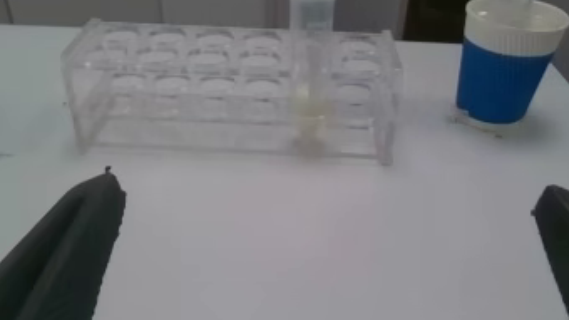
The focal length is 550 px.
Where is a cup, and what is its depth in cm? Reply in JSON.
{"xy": [516, 25], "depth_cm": 40.8}
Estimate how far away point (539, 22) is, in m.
0.424
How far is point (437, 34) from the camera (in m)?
2.509
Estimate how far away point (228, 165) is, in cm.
40.7
